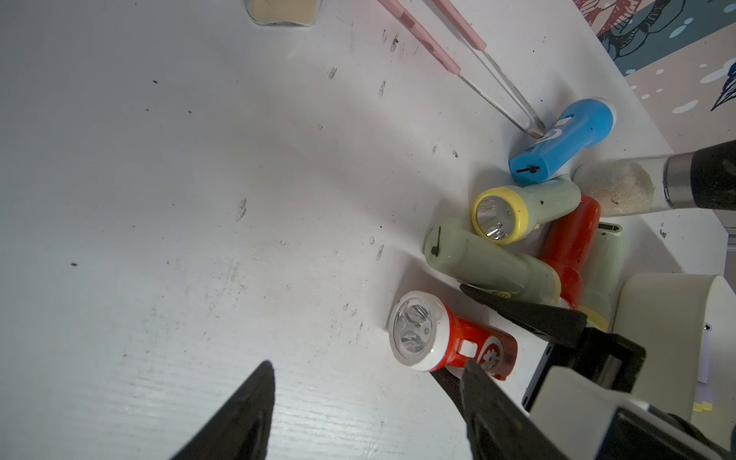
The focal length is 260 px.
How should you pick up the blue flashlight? Grip it gently around its body.
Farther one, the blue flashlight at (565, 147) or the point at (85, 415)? The blue flashlight at (565, 147)
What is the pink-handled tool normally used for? Gripping and lifting food.
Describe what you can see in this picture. A scuffed white tabletop holds a group of small colorful flashlights, pink-handled tongs and a clear container with a black top, with dark gripper fingers and another robotic gripper also in view.
